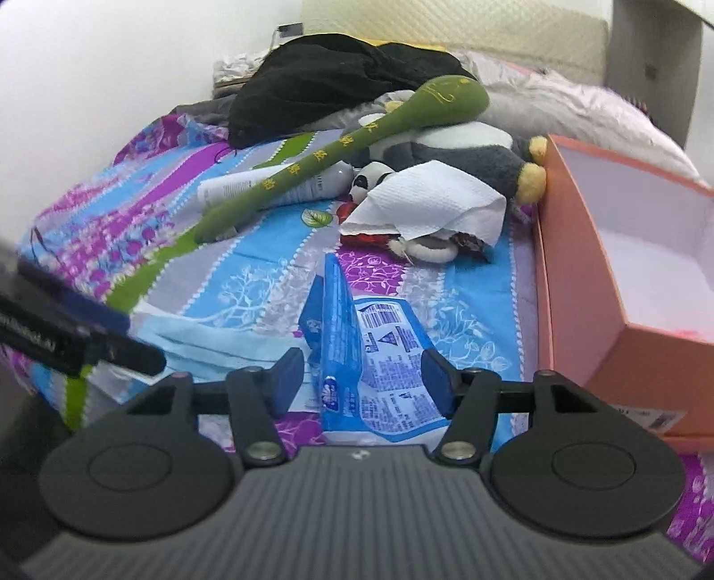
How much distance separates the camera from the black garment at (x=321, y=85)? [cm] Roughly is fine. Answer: 59 centimetres.
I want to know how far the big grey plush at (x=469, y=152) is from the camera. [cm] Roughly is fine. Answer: 35 centimetres.
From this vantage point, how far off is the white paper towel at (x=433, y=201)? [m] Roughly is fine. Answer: 0.33 metres.
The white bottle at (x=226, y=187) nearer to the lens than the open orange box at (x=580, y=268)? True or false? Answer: False.
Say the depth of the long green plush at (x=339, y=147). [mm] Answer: 395 millimetres.
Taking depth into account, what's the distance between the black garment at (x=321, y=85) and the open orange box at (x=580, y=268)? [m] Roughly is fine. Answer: 0.60 metres.
